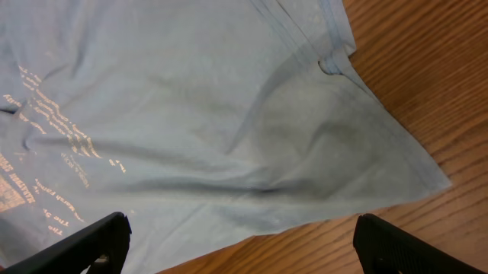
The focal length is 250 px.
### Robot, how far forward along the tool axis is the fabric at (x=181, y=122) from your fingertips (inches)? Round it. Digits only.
6

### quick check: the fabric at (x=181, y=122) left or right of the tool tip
left

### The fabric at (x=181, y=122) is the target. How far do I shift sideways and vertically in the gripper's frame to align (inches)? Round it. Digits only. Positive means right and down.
-2, 1

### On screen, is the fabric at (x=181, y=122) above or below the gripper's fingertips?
above

